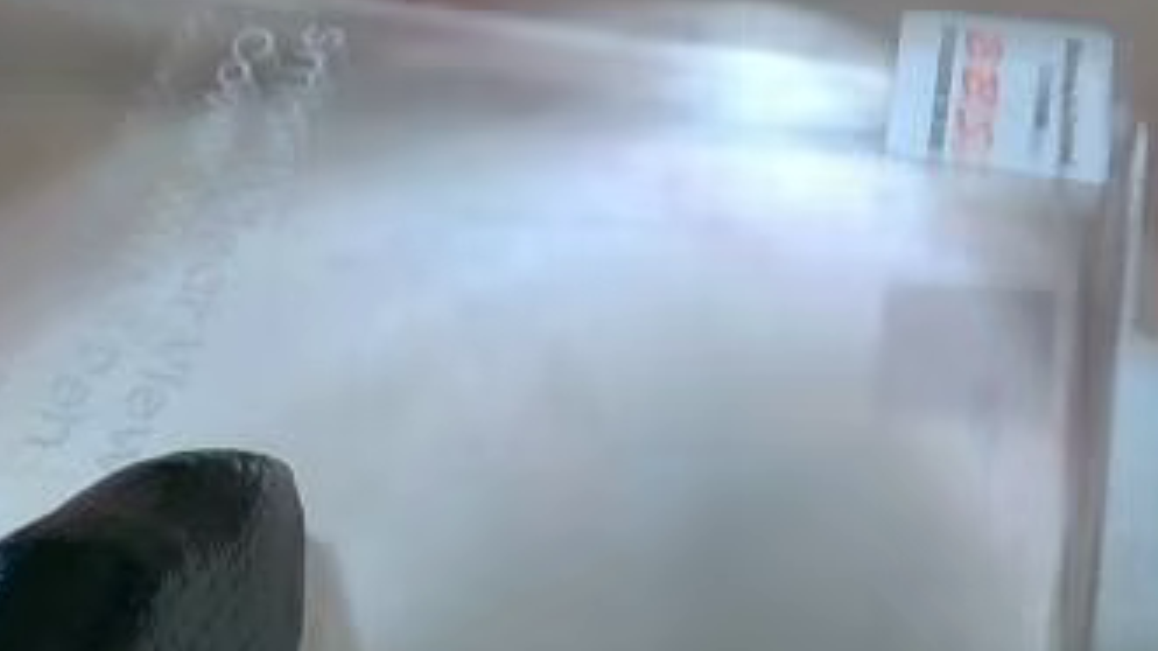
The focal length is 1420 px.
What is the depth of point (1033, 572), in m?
0.12
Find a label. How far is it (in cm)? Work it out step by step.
Position in the image: (1005, 96)
Endpoints: (896, 84), (1112, 108)
Size in the image = sqrt((1112 - 896)^2 + (108 - 84)^2) = 217 px
True size ≈ 2.3 cm
Depth = focal length * true size / size in the image = 1420 * 2.3 / 217 = 15.1 cm
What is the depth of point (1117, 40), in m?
0.15
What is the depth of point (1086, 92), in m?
0.15
